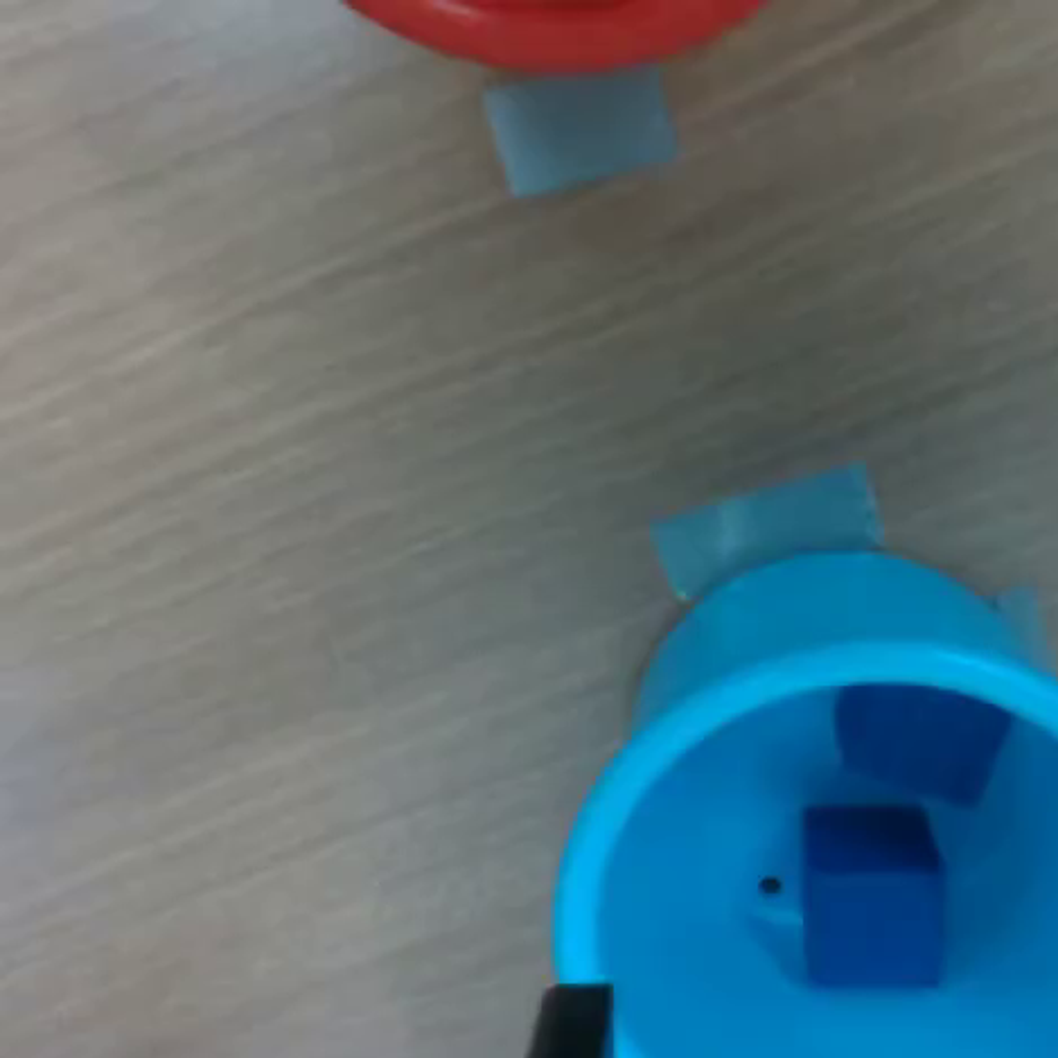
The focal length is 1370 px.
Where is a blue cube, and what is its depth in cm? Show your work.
Pixel: (869, 858)
Endpoints: (873, 808), (873, 986)
Size in pixels = 986 - 808 = 178 px
True size ≈ 3.4 cm
Distance from the camera = focal length × true size / size in pixels = 1370 × 3.4 / 178 = 26.2 cm
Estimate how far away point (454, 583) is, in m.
0.275
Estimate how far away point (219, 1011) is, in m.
0.306
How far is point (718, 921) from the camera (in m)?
0.278
